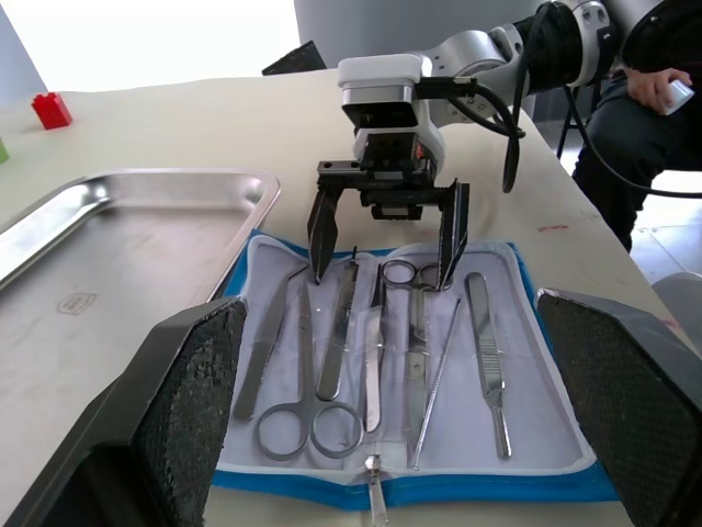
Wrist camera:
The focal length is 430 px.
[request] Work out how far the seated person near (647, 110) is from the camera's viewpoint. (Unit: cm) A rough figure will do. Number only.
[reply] 84
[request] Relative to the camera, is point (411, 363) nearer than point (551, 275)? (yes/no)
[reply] Yes.
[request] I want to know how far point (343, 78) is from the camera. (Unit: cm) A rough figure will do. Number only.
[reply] 23
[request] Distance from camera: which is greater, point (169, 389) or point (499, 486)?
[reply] point (499, 486)
